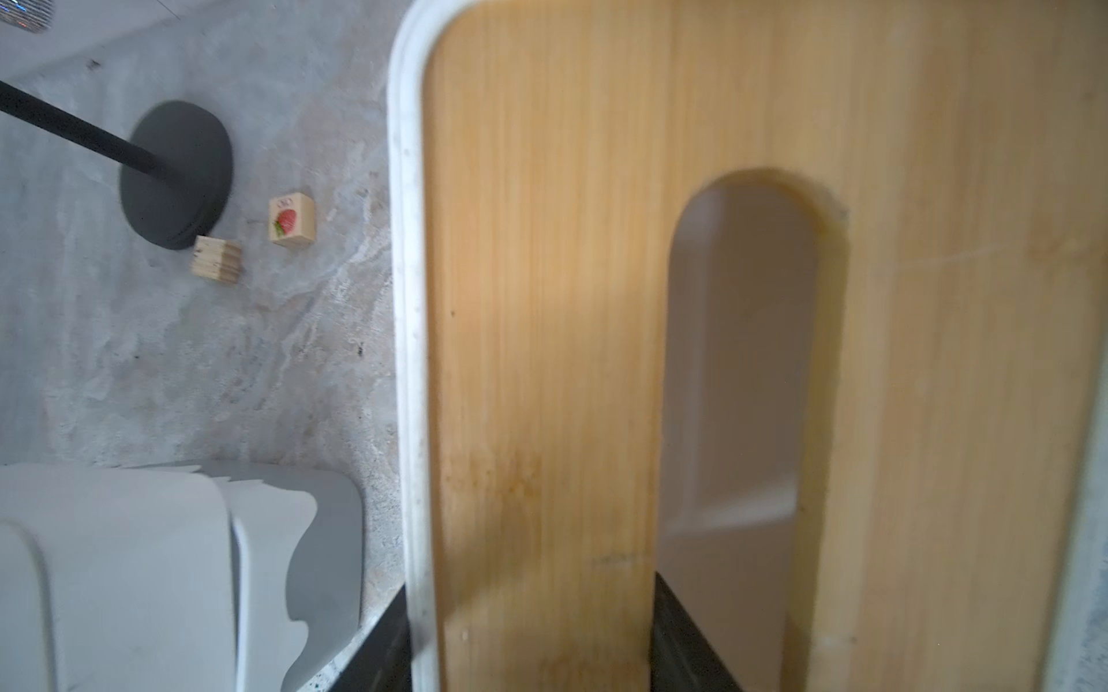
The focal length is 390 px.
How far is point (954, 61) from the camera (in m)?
0.067
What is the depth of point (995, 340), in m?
0.074
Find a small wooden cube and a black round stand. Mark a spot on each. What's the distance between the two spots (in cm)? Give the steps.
Small wooden cube: pixel (294, 207), depth ≈ 28.8 cm
Black round stand: pixel (175, 157), depth ≈ 32.3 cm
Gap in the image plane ≈ 13.3 cm
Depth gap = 32.3 - 28.8 = 3.5 cm
Total distance = √(gap in the image plane² + depth gap²) = √(13.3² + 3.5²) = 13.8 cm
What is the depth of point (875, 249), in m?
0.071
